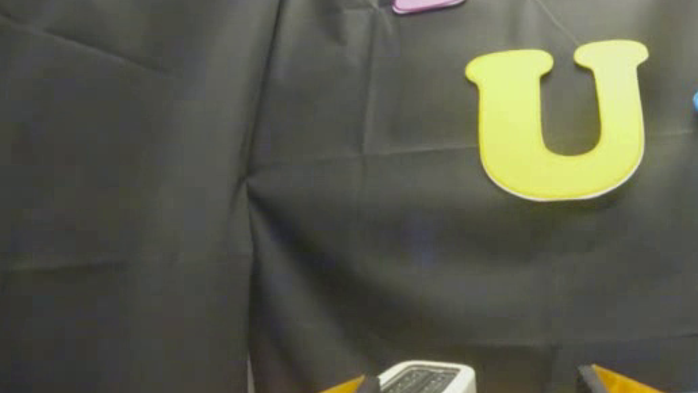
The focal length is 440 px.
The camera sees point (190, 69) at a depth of 823 millimeters.
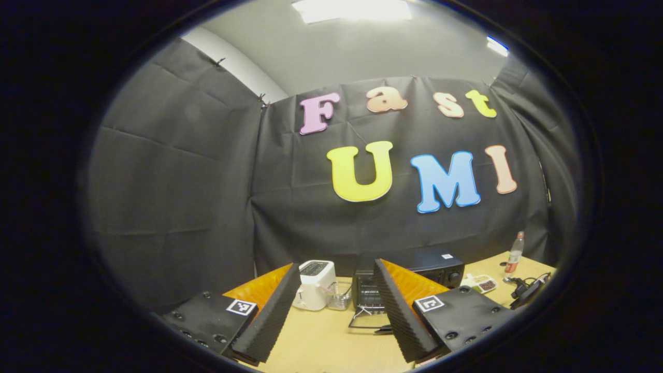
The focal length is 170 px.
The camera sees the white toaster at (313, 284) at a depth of 442 millimeters.
